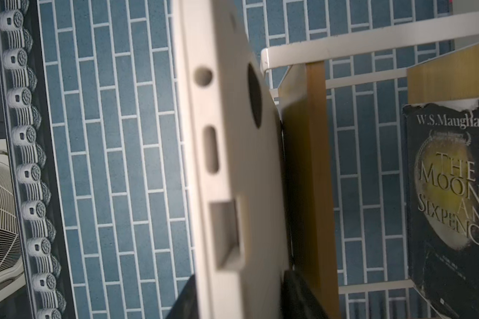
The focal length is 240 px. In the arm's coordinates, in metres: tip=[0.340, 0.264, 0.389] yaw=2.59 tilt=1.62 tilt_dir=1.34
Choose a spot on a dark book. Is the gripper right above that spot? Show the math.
Dark book: pixel (466, 199)
Where the gripper would land: (279, 279)
Gap right in the image ≈ 0.122 m
Gap up in the image ≈ -0.093 m, after correcting for the viewing angle (in raw pixels, the point is above the landing spot)
Image right, in the arm's axes = (cos(yaw), sin(yaw)) = (cos(2.59), sin(2.59)) = (-0.852, 0.524)
Image up, in the arm's axes = (-sin(yaw), cos(yaw)) = (-0.524, -0.852)
Move = gap right × image right + gap up × image up = 0.122 × (-0.852, 0.524) + (-0.093) × (-0.524, -0.852) = (-0.055, 0.143) m
New position = tip + move = (0.340, 0.264) + (-0.055, 0.143) = (0.285, 0.407) m
Length of the move = √((-0.055)² + 0.143²) = 0.153 m
Lined up (within 0.02 m)? 0.153 ≥ 0.02, so no
